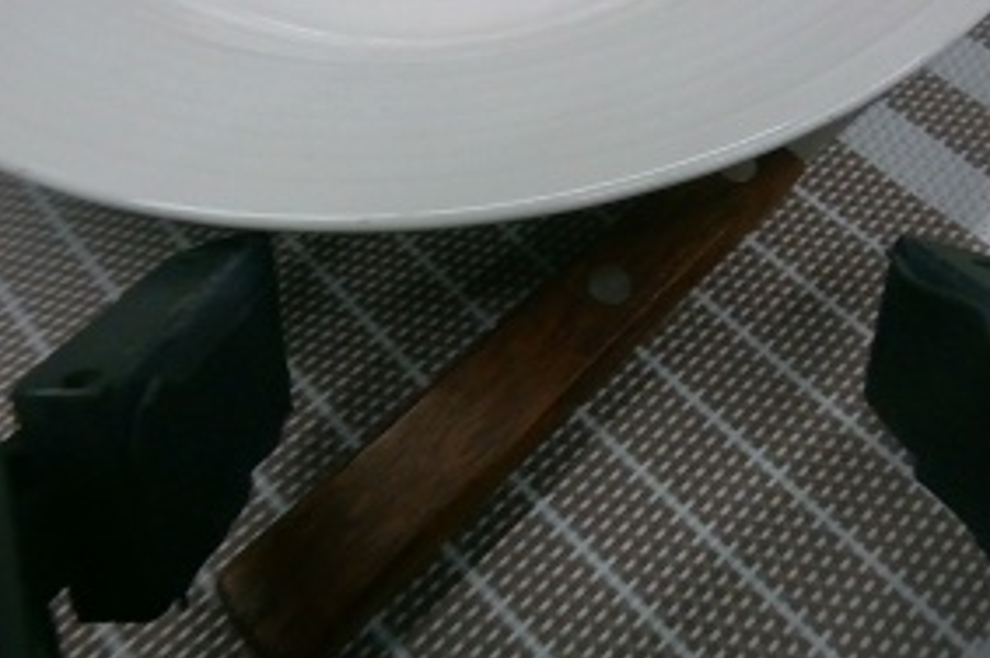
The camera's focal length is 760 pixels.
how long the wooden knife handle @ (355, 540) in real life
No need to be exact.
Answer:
9cm
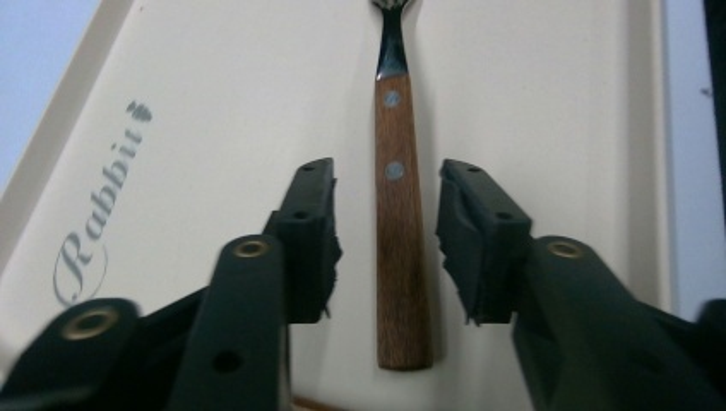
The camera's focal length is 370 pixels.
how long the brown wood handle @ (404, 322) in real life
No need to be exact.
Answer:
10cm
